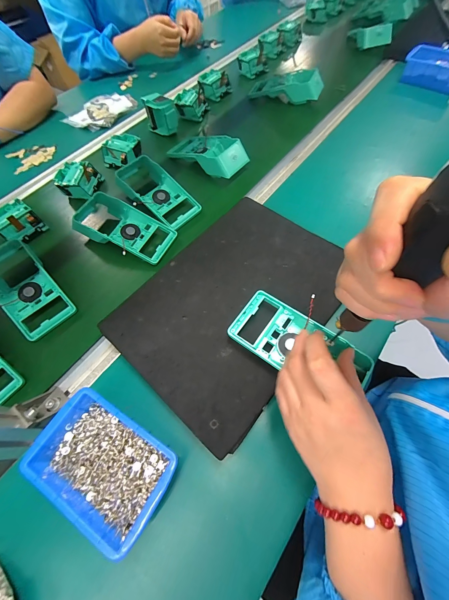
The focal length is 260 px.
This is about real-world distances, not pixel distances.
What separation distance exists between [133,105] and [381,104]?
2.160 ft

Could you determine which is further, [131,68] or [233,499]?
[131,68]

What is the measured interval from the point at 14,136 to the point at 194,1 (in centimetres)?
75.4

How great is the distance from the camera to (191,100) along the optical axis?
2.114 feet

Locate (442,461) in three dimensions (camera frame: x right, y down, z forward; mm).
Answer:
(178, 132, 209)

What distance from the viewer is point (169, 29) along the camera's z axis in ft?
2.400

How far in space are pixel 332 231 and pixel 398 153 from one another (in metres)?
0.261

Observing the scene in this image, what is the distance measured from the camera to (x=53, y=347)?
39.5cm

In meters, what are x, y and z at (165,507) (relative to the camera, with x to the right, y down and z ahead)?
(-0.066, 0.230, 0.284)

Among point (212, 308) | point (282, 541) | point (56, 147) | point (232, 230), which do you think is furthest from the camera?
point (56, 147)

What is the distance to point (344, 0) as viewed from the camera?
970 millimetres

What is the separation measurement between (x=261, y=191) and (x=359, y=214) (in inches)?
7.90

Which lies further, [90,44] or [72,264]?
[90,44]

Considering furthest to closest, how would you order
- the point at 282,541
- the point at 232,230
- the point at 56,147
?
the point at 56,147 → the point at 232,230 → the point at 282,541

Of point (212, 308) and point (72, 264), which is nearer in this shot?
point (212, 308)

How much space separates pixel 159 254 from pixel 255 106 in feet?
1.833

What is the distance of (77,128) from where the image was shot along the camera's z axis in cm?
66.0

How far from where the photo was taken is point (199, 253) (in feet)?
1.391

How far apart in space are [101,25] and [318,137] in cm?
78.2

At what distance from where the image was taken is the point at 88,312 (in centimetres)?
42.3

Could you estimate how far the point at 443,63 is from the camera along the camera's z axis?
0.670m

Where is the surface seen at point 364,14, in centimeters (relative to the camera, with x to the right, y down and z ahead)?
(49.0, -99.2, 89.2)

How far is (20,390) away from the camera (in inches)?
13.92
